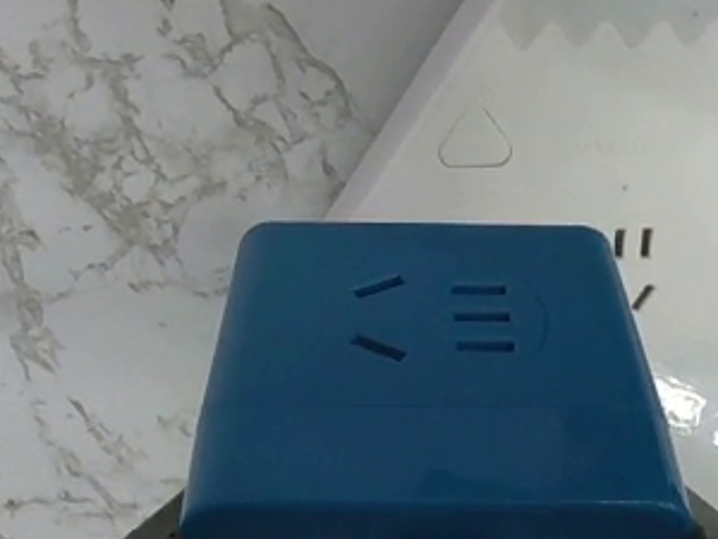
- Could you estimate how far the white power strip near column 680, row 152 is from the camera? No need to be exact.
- 0.20 meters.
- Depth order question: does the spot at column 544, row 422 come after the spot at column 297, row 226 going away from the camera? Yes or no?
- No.
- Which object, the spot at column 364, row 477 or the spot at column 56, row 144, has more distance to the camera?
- The spot at column 56, row 144.
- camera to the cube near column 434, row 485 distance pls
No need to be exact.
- 0.10 meters.
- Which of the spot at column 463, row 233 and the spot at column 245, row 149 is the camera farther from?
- The spot at column 245, row 149.
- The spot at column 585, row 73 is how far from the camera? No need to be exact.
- 0.20 meters.
